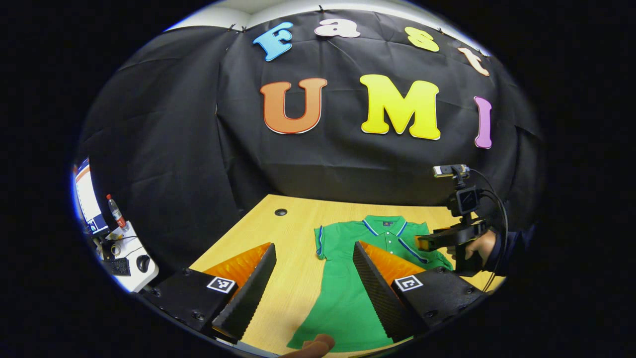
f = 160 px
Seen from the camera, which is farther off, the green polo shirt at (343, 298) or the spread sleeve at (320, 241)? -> the spread sleeve
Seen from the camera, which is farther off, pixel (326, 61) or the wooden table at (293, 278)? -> pixel (326, 61)
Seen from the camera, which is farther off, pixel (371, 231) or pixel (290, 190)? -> pixel (290, 190)
